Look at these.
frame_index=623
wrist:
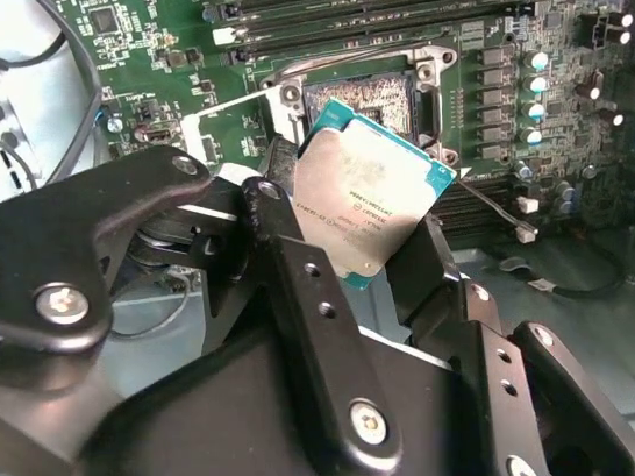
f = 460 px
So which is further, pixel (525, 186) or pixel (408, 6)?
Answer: Pixel (525, 186).
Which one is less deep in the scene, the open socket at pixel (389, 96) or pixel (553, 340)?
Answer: Pixel (553, 340).
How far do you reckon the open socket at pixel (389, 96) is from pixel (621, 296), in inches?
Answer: Approximately 6 inches.
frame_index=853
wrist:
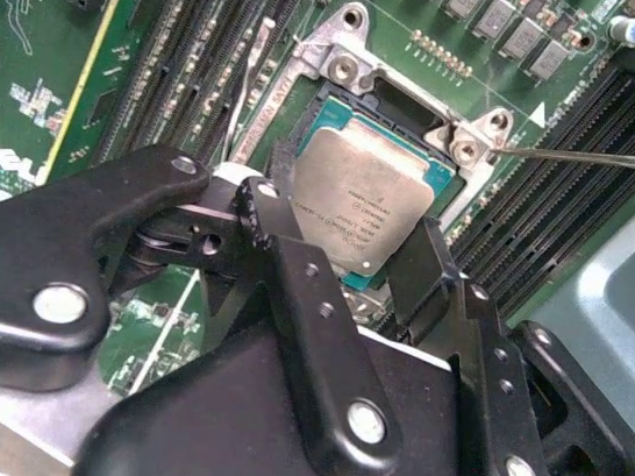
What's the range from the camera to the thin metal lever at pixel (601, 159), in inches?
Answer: Approximately 4 inches.
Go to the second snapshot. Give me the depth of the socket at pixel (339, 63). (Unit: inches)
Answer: Approximately 5 inches.
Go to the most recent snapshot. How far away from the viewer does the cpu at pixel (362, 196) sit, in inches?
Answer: Approximately 6 inches.
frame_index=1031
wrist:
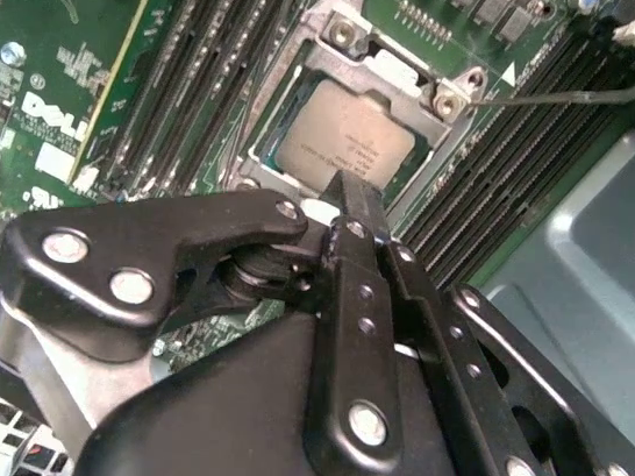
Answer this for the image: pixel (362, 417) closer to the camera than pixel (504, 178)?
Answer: Yes.
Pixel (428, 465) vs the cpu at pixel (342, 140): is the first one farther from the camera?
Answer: No.
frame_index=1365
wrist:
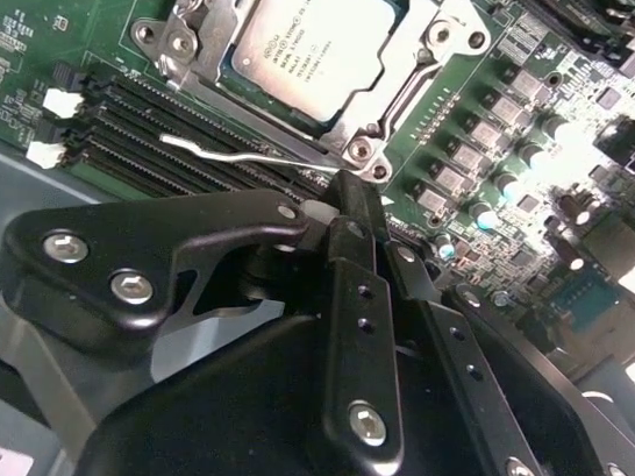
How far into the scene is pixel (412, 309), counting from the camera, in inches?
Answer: Approximately 4 inches.
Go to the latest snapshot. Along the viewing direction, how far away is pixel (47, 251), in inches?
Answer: Approximately 3 inches.
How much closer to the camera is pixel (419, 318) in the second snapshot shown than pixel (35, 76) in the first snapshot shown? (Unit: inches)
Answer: 5 inches.
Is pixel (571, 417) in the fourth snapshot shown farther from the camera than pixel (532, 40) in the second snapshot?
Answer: No.
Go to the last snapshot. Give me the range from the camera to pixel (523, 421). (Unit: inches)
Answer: Approximately 4 inches.
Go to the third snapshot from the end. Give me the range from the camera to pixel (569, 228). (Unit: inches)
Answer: Approximately 6 inches.
